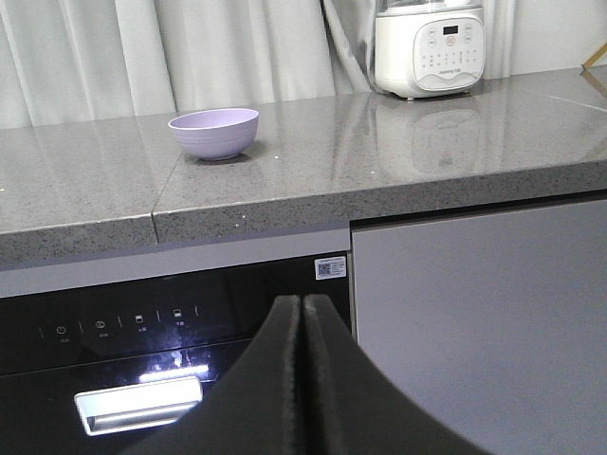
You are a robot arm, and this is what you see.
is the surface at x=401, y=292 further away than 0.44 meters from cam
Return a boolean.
true
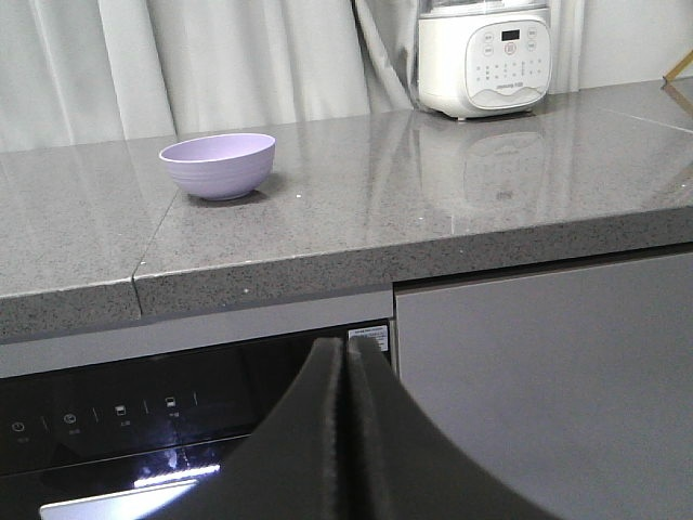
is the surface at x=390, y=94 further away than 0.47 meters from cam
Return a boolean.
true
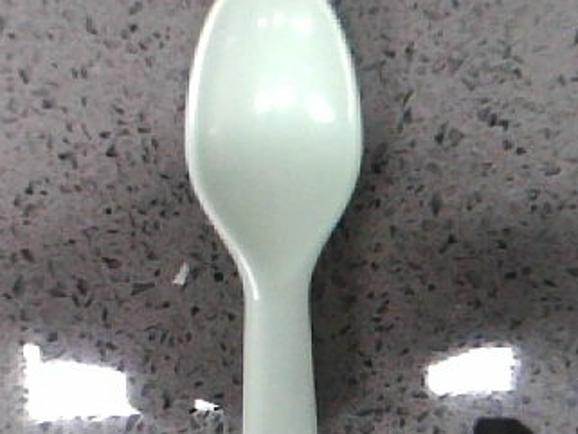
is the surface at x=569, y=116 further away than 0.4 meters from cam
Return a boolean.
false
